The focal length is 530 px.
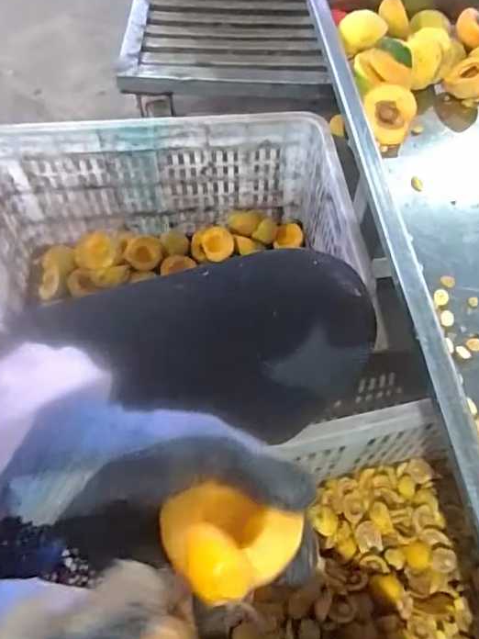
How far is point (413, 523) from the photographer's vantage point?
67.7 cm

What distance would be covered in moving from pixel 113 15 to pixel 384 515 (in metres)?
1.394

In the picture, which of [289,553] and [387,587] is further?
[387,587]

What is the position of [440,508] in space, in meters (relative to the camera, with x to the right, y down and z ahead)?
(0.261, 0.240, 0.688)

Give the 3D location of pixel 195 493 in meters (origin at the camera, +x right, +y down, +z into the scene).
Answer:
(-0.020, 0.082, 0.267)

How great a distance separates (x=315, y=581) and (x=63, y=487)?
0.452 m

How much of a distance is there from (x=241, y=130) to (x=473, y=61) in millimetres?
343

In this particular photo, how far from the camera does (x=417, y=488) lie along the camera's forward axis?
27.40 inches

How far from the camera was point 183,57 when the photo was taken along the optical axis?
3.402 feet

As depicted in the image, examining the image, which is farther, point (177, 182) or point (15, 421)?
point (177, 182)

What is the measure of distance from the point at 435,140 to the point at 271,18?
27.57 inches

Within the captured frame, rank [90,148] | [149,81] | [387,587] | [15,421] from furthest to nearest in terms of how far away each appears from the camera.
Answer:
[149,81] → [90,148] → [387,587] → [15,421]

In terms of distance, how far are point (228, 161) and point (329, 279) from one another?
513mm

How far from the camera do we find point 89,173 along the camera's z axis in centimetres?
83.8

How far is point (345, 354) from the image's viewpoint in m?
0.393

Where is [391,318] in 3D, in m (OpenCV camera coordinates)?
(0.253, -0.004, 0.860)

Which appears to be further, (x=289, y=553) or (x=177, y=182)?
(x=177, y=182)

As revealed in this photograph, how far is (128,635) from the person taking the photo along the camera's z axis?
18.1 cm

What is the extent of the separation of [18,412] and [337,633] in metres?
0.492

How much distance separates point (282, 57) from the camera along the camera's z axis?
3.423 feet

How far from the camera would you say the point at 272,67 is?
1.019 meters

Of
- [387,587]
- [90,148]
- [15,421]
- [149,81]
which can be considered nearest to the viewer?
[15,421]

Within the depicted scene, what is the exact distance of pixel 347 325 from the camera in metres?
0.385
